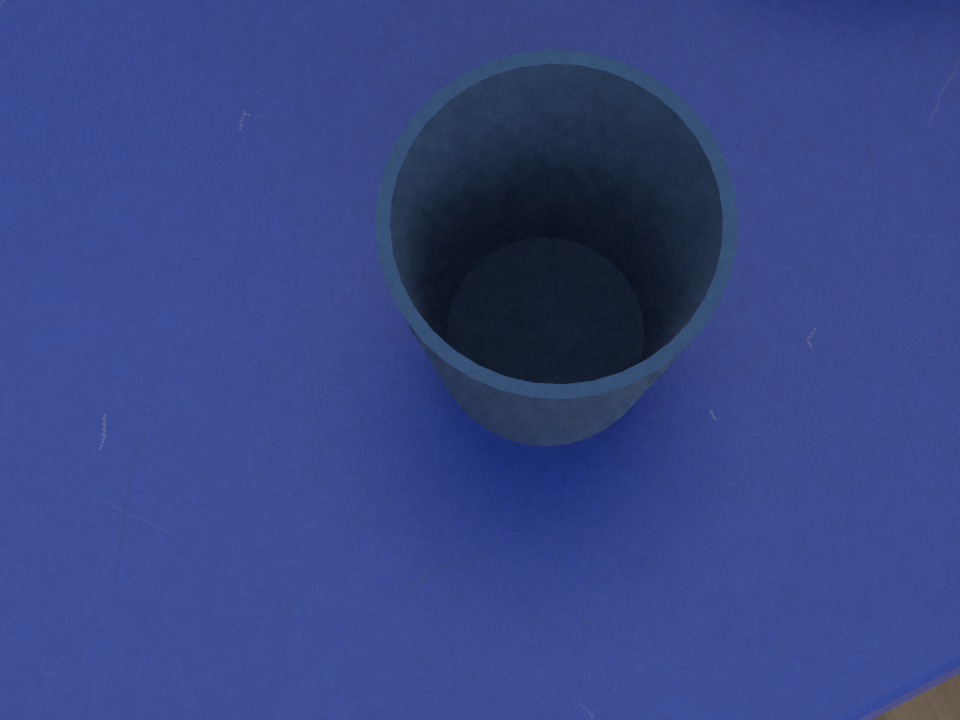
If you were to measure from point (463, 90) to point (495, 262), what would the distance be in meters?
0.093

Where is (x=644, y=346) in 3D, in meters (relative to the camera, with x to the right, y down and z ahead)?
(0.037, -0.003, 0.753)

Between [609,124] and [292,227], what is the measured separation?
0.330 feet

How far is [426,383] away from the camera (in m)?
0.757

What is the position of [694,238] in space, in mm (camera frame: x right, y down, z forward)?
(45, -25, 694)

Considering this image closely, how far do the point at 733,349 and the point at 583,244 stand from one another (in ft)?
0.137

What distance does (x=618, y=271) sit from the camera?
759 millimetres

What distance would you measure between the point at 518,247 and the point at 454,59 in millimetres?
49

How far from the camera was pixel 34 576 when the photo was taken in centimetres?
74.6

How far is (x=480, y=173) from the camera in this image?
715 mm

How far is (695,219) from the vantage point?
691 millimetres

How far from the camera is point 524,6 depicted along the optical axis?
77.8 cm

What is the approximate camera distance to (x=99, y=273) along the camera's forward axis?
0.762 metres

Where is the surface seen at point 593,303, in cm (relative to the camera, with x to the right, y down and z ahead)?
(2.6, -1.3, 75.7)

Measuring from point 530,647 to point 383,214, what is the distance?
0.409ft

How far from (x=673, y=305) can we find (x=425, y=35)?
0.102 m

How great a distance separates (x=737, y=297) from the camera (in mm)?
762

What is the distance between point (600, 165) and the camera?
0.716 metres
